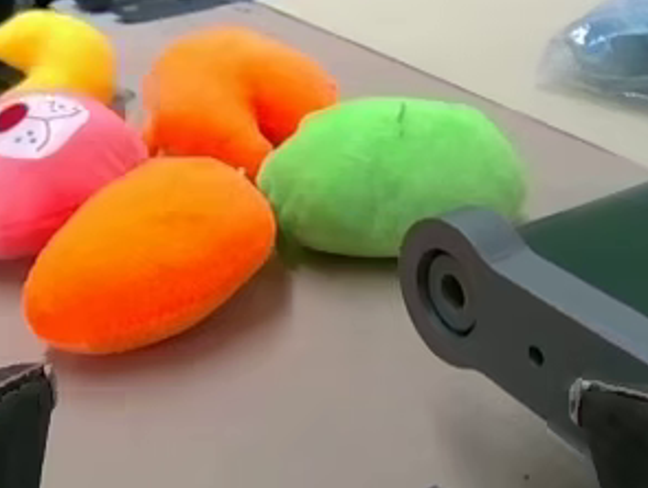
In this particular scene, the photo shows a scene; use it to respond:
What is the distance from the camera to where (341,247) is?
0.338 m

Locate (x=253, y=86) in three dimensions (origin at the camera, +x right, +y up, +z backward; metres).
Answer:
(-0.034, 0.074, -0.423)

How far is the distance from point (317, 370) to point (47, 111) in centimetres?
16.3

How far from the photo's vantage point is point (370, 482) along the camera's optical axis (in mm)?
245

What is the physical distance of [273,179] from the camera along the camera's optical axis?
1.140 ft

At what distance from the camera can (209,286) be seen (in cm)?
29.6

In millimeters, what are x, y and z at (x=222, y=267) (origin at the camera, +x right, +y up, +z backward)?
(-35, -8, -299)

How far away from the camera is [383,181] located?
0.336 m

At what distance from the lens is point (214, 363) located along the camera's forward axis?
0.965ft

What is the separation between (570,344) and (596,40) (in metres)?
0.320

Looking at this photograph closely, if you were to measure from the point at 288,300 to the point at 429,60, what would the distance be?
29.0 centimetres

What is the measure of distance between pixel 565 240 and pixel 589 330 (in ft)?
0.133

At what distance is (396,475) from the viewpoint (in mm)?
247

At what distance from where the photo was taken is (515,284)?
212mm

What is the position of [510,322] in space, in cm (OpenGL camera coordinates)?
(4.5, -1.9, -21.4)

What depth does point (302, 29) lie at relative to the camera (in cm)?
64.6

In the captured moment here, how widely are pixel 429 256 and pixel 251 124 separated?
194 millimetres

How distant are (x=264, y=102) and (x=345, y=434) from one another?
0.205 metres
